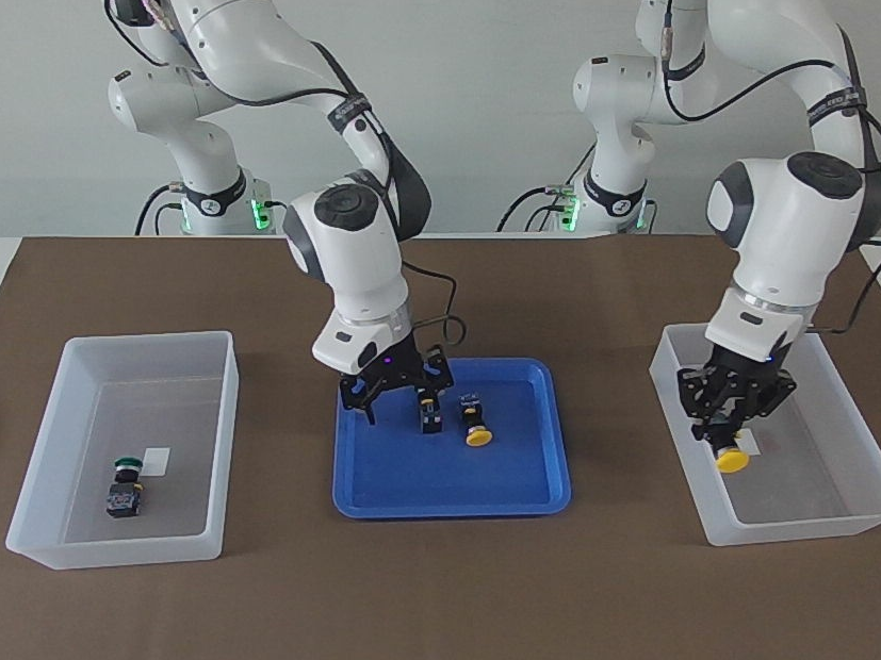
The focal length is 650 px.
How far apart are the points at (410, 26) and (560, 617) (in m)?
1.347
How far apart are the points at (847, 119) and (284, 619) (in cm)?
87.8
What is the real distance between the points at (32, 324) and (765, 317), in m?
1.100
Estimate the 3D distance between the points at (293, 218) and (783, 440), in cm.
79.8
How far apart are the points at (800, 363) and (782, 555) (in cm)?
31.5
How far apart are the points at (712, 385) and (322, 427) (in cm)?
54.9
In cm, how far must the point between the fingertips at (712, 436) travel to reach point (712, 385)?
10.1
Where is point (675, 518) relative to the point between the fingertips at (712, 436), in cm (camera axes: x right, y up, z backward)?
-1.2, -12.6, -8.9
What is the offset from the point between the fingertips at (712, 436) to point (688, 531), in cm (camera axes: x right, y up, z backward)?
0.2, -14.1, -7.8
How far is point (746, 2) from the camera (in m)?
0.714
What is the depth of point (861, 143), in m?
0.706
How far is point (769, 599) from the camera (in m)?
0.863
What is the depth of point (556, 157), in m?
1.866
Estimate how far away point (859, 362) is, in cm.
110.1
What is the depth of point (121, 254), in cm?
120.5
